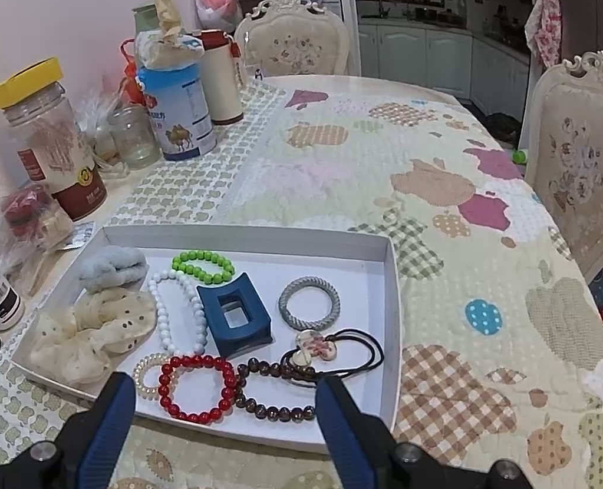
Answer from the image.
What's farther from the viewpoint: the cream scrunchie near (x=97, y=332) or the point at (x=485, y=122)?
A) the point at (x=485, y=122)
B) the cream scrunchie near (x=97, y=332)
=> A
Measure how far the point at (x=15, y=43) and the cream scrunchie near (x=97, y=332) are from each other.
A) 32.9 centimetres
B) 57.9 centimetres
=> B
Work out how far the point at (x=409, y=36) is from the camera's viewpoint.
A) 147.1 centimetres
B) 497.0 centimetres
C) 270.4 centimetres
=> C
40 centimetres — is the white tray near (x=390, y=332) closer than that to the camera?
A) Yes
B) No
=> A
